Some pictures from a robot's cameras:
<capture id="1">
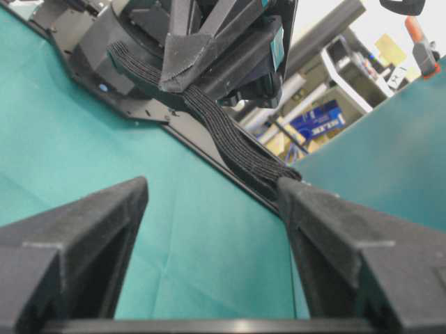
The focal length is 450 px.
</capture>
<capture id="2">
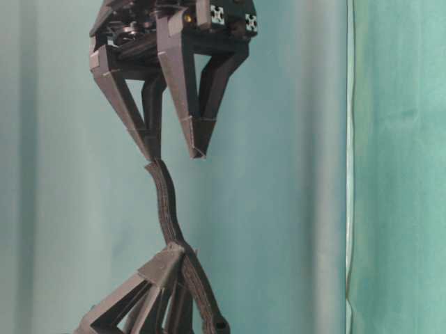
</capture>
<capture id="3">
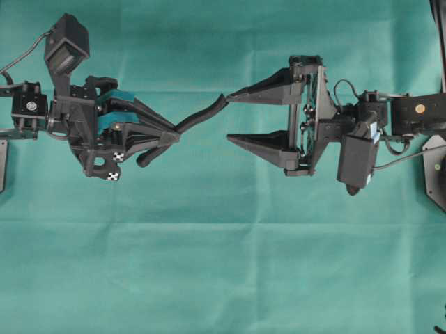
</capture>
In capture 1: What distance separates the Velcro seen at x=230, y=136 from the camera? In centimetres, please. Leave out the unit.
17.8
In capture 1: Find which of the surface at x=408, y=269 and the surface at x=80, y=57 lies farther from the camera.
surface at x=80, y=57
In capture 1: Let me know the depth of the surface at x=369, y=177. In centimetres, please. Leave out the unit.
69.7
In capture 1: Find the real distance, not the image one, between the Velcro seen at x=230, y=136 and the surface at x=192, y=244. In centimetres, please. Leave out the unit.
39.0
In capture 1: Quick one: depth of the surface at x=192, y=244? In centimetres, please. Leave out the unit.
55.3
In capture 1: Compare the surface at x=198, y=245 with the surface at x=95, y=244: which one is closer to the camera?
surface at x=95, y=244
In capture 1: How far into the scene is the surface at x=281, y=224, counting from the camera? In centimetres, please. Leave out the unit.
76.2
